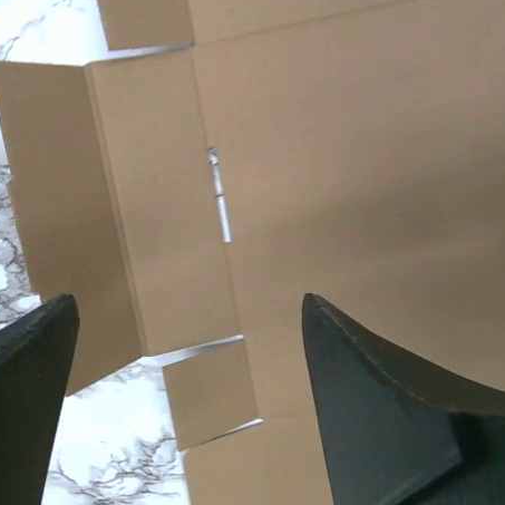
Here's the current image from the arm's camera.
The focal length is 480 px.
Prompt: gripper stays still: does the cardboard @ <425, 108> need to go right to line up with it?
(A) Yes (B) No
Response: B

Prompt: The cardboard @ <425, 108> stays put; if you carried the slit @ <212, 153> there, would you move it right or left across the image?
(A) right (B) left
Response: A

